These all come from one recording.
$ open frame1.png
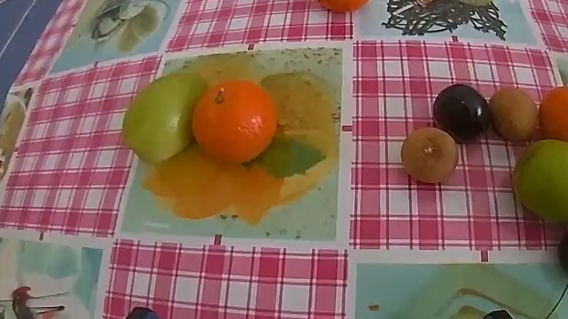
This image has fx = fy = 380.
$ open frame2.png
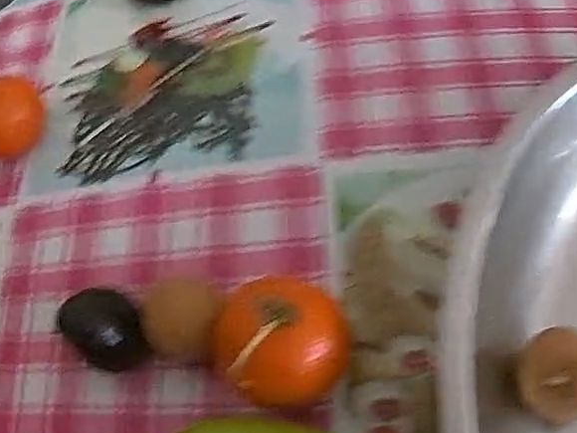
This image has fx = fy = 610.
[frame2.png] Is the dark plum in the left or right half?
Left
